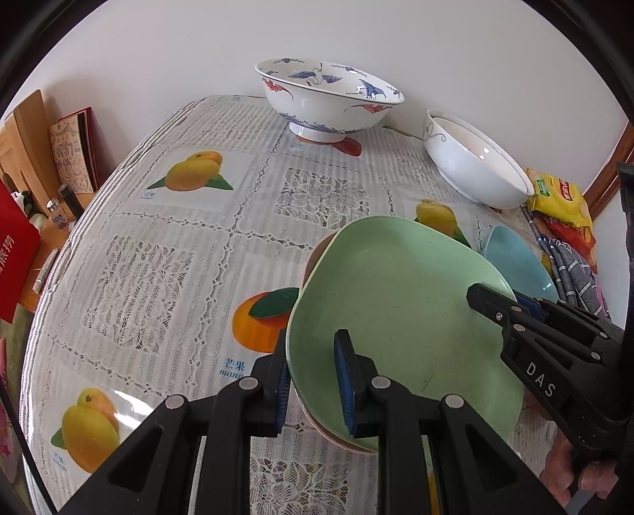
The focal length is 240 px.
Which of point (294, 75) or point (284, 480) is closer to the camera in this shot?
point (284, 480)

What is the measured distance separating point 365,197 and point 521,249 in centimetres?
20.9

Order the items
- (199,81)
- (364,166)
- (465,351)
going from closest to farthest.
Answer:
(465,351)
(364,166)
(199,81)

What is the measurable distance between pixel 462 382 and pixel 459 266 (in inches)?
3.18

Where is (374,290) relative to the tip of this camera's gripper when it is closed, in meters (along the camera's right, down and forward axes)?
(0.039, -0.026, 0.018)

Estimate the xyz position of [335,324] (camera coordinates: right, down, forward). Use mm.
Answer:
(12, 27, 132)

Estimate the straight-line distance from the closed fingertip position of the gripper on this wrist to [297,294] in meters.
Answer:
0.039

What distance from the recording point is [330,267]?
13.8 centimetres

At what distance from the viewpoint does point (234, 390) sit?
0.232ft

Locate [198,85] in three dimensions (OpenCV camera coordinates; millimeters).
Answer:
(-199, -332, 292)

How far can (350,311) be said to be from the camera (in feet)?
0.456

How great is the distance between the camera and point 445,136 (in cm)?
22.0

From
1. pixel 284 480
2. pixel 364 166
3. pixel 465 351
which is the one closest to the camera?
pixel 284 480

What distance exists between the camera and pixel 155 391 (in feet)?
0.363

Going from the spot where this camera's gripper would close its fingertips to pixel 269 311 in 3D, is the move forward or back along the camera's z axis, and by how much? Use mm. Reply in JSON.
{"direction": "forward", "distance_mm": 21}

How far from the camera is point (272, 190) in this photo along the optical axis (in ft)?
0.667

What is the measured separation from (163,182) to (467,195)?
36.3 cm

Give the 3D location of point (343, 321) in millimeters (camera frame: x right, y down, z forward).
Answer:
(17, 25, 135)

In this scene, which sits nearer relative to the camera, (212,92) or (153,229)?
(153,229)

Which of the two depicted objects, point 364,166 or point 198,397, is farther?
point 364,166

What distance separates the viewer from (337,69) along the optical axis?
0.262m

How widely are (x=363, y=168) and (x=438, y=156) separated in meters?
0.106

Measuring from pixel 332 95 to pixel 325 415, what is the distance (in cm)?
23.9

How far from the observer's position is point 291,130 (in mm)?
271

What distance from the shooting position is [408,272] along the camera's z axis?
0.518ft

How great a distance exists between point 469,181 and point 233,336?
0.969ft

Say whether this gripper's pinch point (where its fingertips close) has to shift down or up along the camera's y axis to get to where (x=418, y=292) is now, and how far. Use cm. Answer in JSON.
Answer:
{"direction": "up", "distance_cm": 2.4}
